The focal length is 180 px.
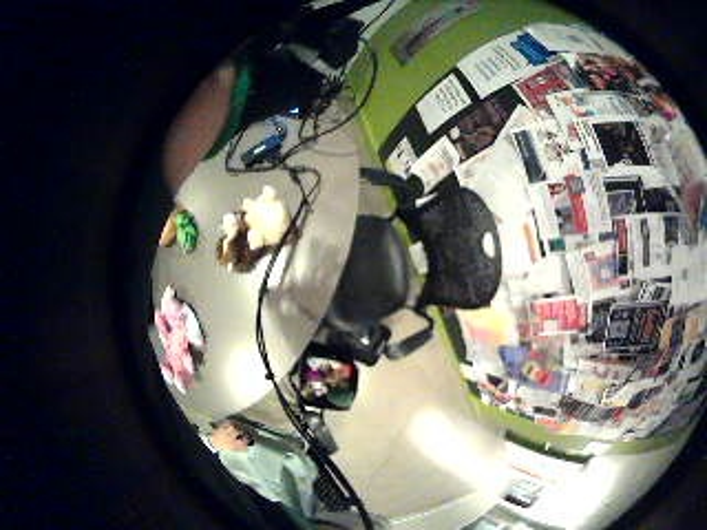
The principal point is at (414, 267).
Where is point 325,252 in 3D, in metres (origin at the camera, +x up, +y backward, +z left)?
(0.027, -0.313, 0.166)

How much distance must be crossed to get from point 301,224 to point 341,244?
0.09 metres

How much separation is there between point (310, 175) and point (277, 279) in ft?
0.71

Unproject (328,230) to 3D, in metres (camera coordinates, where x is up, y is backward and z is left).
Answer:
(0.070, -0.320, 0.166)

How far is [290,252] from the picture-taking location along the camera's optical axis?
277mm

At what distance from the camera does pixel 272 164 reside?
25.4cm

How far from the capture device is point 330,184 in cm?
32.6

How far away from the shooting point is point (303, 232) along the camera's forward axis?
29.3 cm

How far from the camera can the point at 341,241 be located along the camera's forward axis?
329 mm

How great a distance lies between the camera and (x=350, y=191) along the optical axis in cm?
35.0

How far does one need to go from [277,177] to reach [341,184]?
141 millimetres

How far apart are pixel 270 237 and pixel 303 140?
0.750 ft

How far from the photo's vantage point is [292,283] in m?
0.27

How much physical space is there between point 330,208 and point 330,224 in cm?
3.3

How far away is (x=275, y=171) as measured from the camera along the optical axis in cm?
25.7

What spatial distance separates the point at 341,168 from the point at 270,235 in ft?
0.67

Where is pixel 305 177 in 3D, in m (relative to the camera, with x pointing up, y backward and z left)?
(0.182, -0.297, 0.221)

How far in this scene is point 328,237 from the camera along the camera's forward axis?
31.9 centimetres
